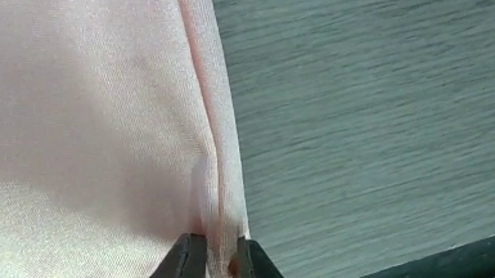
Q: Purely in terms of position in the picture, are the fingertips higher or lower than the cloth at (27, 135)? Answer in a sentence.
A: The fingertips are lower in the picture.
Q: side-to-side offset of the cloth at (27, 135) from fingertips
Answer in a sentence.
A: To line the gripper up with the cloth at (27, 135), it needs to move 5 centimeters left.
